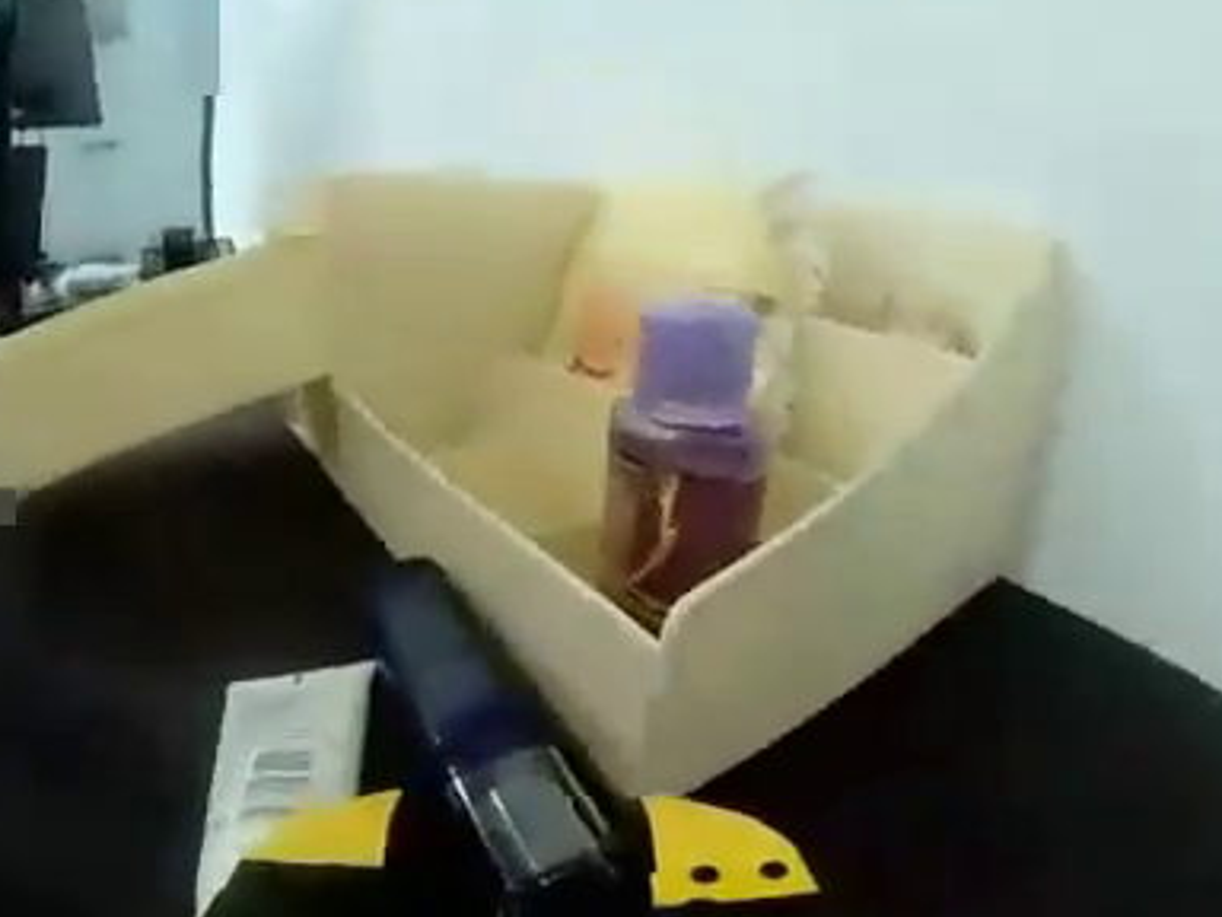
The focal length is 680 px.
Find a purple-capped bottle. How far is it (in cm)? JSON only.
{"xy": [688, 456], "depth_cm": 14.2}
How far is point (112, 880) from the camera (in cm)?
11.1
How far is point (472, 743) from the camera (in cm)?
13.0
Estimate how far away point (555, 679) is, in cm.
15.8
